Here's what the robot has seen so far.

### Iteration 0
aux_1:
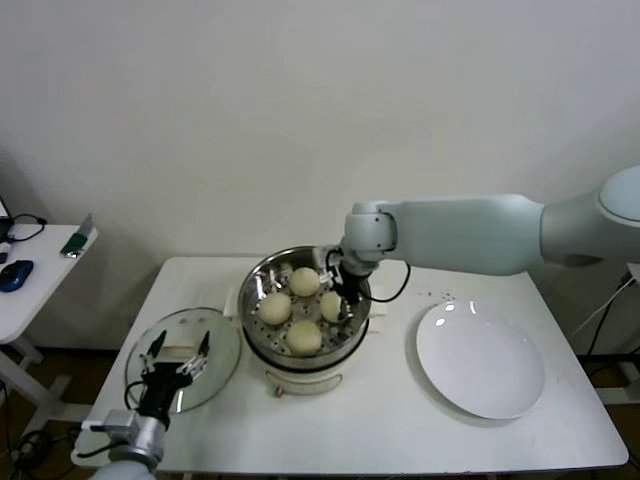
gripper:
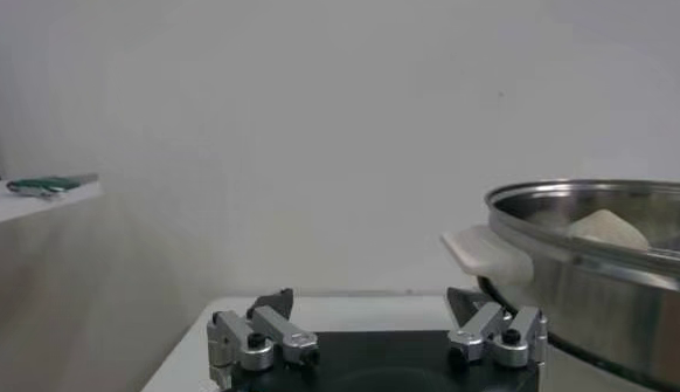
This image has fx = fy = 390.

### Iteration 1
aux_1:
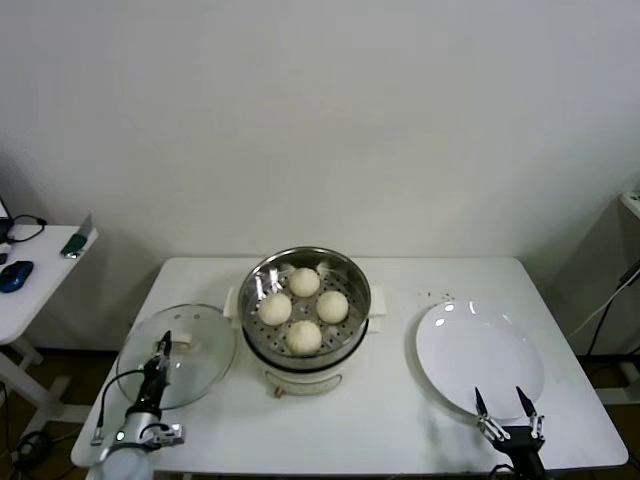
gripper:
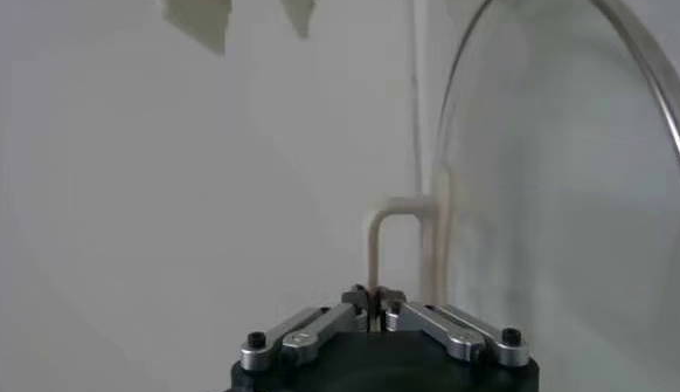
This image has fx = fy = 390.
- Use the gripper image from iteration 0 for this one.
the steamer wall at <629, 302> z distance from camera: 19.4 cm.
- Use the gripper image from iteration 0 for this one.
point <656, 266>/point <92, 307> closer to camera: Point <656, 266>.
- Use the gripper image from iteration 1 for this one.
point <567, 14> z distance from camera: 17.7 cm.
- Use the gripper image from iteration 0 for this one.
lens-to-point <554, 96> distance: 56.0 cm.
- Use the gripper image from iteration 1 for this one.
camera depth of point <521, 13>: 22.1 cm.
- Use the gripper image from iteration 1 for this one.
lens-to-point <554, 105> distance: 19.3 cm.
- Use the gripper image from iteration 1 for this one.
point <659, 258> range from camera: 13.2 cm.
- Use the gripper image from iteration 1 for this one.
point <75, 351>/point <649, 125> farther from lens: Point <75, 351>.
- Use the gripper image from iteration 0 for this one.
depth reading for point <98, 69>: 59.6 cm.
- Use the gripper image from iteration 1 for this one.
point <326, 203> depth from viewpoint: 56.6 cm.
